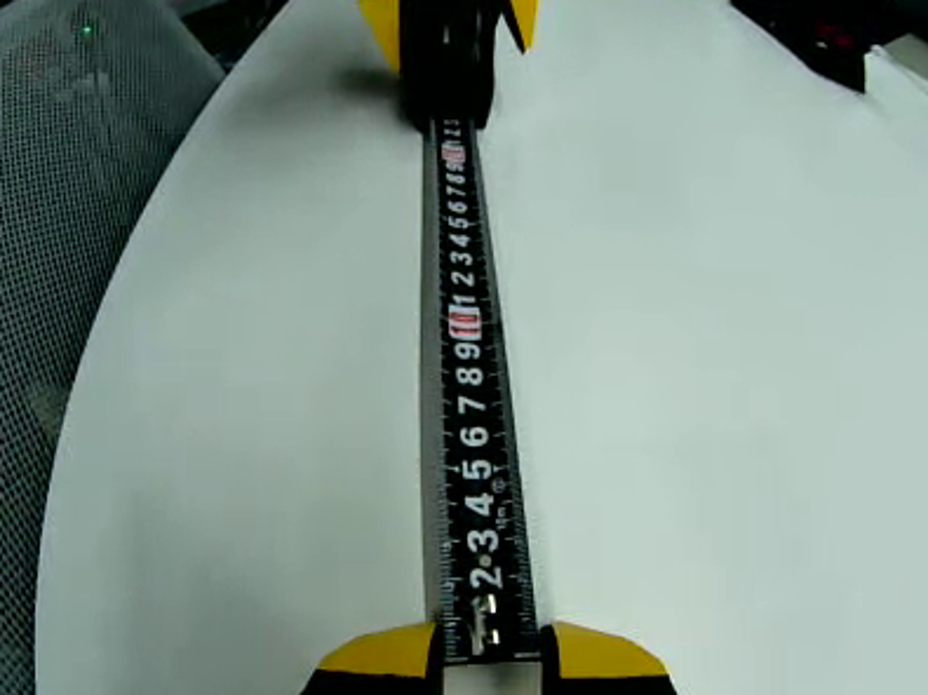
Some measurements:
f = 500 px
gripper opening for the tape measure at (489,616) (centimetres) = 3
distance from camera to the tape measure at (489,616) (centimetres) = 12
